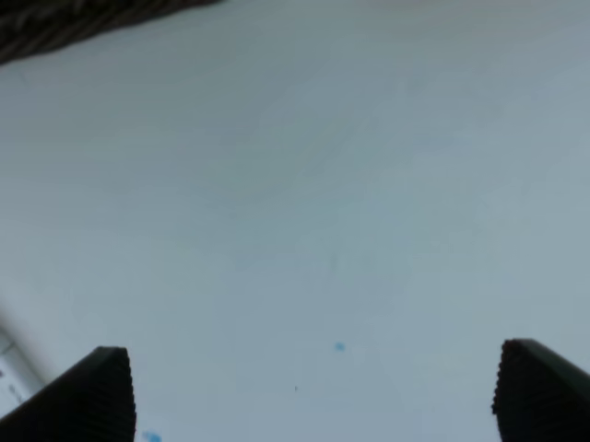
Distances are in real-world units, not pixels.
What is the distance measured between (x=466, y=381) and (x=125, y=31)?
10.60 inches

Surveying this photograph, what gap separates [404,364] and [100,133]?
0.212m

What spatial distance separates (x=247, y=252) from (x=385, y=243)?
7.7cm

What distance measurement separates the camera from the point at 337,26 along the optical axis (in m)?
0.289

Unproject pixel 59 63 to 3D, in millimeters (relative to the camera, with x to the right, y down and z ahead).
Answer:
(-120, -79, 288)

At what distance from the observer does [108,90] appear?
0.956 ft

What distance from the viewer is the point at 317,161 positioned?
11.87 inches

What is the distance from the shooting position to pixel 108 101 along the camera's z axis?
29.3 cm

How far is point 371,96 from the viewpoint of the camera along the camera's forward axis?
0.971ft

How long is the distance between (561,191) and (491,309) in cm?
7.6

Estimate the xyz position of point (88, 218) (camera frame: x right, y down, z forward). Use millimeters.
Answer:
(-111, 0, 303)

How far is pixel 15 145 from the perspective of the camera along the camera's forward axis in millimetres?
295

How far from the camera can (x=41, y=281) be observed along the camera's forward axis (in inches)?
12.16

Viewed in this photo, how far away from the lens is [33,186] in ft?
0.982

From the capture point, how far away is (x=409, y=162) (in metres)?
0.304

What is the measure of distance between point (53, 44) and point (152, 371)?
0.183 metres

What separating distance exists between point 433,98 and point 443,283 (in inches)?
4.03

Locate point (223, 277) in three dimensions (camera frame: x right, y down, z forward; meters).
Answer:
(-0.039, 0.033, 0.312)
